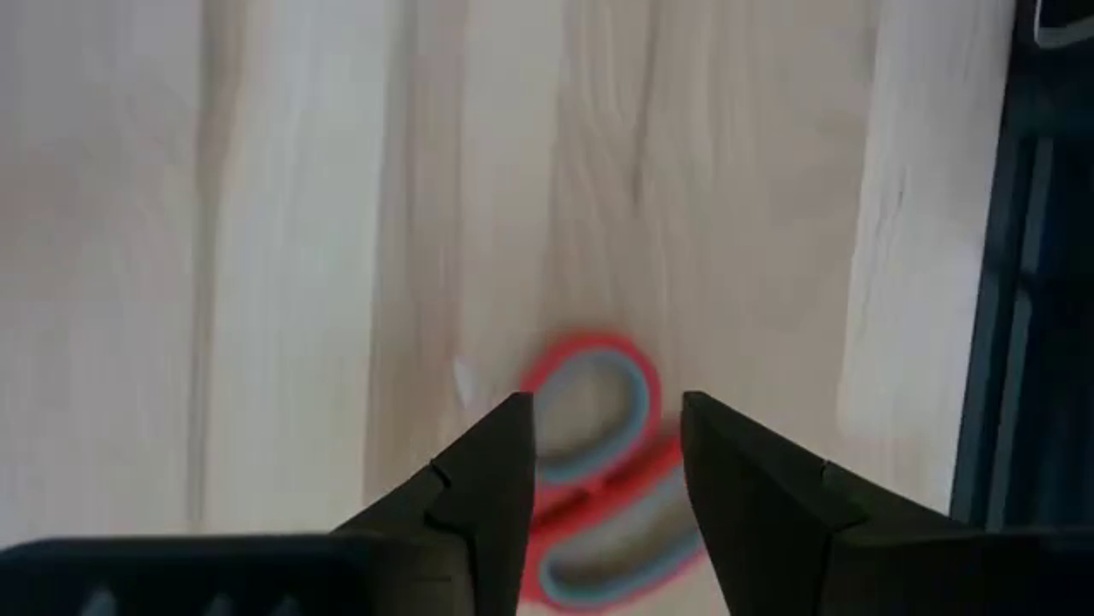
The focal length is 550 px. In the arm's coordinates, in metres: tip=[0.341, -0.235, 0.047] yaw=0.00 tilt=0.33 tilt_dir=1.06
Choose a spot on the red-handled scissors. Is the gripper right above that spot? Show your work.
Red-handled scissors: at (588, 348)
Spot straight below the gripper: (558, 370)
Gap right in the image: about 0.009 m
Gap up in the image: about 0.006 m
Image right, in the arm's axes = (cos(yaw), sin(yaw)) = (cos(0.00), sin(0.00)) = (1.000, 0.000)
Image up, in the arm's axes = (-sin(yaw), cos(yaw)) = (0.000, 1.000)
Move = gap right * image right + gap up * image up = 0.009 * (1.000, 0.000) + 0.006 * (0.000, 1.000) = (0.009, 0.006) m
New position = tip + move = (0.341, -0.235) + (0.009, 0.006) = (0.350, -0.229) m
Length of the move = sqrt(0.009^2 + 0.006^2) = 0.011 m
Lined up (within 0.02 m)? 0.011 < 0.02, so yes
